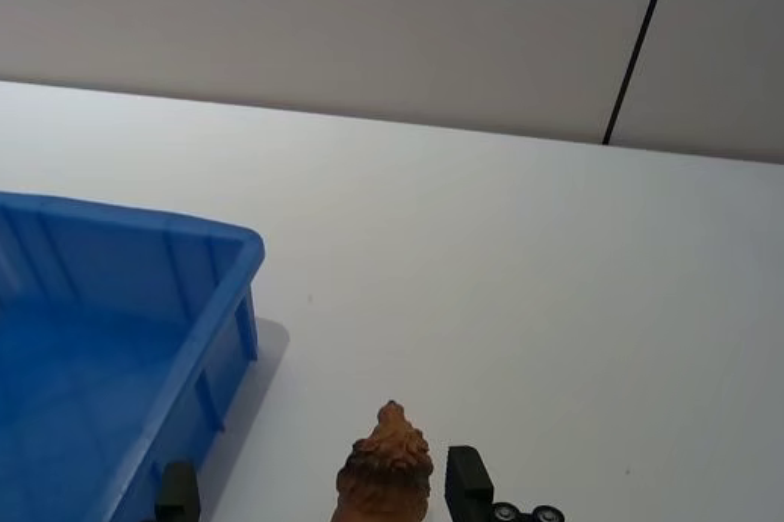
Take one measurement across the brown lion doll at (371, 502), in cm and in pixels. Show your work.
Actual size ≈ 3.2 cm
Edge pixels: (338, 494), (425, 516)
Size in the image = √((425 − 338)² + (516 − 494)²) = 90 px
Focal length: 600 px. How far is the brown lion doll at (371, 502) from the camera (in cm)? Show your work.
Depth = focal length × actual size / size in the image = 600 × 3.2 / 90 = 21.3 cm
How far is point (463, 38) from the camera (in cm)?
46.5
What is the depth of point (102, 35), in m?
0.541
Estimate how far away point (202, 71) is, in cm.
54.1
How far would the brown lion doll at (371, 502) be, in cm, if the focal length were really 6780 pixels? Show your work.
Depth = focal length × actual size / size in the image = 6780 × 3.2 / 90 = 241.1 cm
